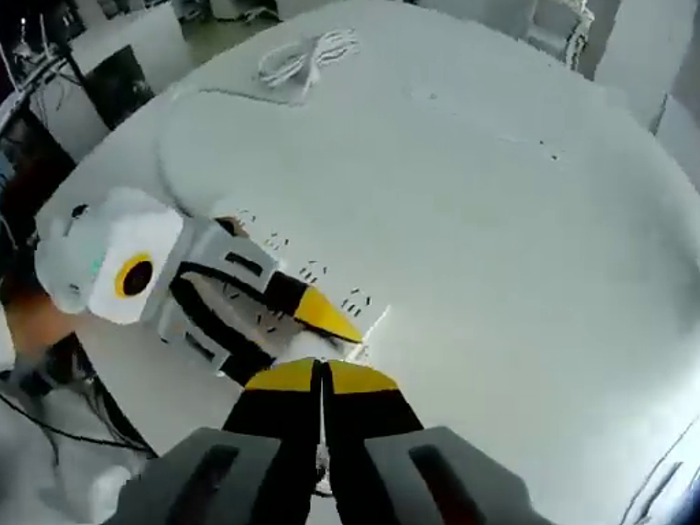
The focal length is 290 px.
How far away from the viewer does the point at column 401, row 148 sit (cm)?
Approximately 34.3 cm.

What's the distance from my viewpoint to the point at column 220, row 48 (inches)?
Approximately 74.7 in.

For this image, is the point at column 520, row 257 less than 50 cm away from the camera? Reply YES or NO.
YES.

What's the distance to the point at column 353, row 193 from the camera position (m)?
Approximately 0.310 m.

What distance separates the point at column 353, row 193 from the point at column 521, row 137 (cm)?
Approximately 30.2 cm.

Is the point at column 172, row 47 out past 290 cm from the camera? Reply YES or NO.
NO.

